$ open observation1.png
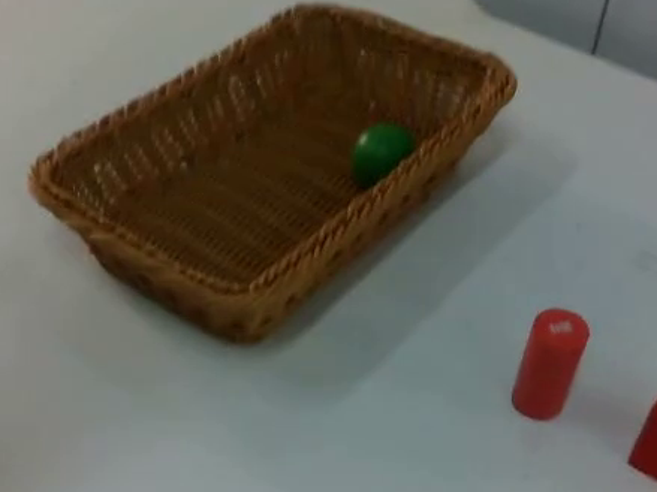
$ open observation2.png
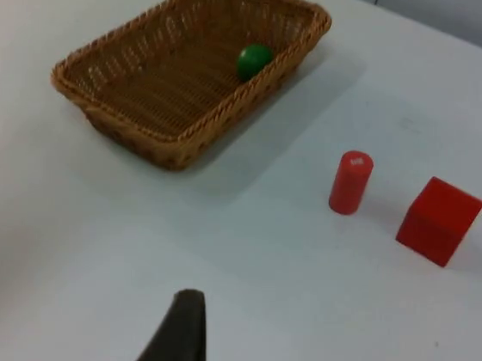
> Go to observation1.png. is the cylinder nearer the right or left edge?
right
